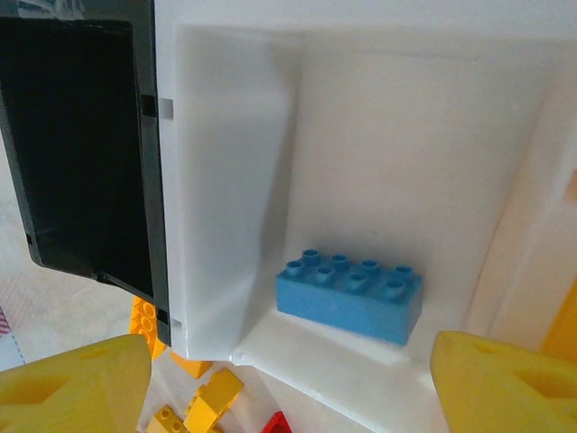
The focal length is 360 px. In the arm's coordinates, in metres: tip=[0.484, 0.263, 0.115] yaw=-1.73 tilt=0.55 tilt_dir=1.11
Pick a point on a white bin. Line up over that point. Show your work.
White bin: pixel (406, 135)
Going straight down, the gripper lands at: (387, 240)
Error right in the picture: about 0.005 m
Error up in the picture: about 0.049 m
Picture right, in the arm's axes = (cos(yaw), sin(yaw)) = (cos(-1.73), sin(-1.73)) = (-0.159, -0.987)
Picture up, in the arm's axes = (-sin(yaw), cos(yaw)) = (0.987, -0.159)
Move = error right * picture right + error up * picture up = 0.005 * (-0.159, -0.987) + 0.049 * (0.987, -0.159) = (0.048, -0.013) m
New position = tip + move = (0.484, 0.263) + (0.048, -0.013) = (0.532, 0.250) m
Distance to move = sqrt(0.048^2 + (-0.013)^2) = 0.050 m
Already lined up (within 0.02 m)? 0.050 >= 0.02, so no
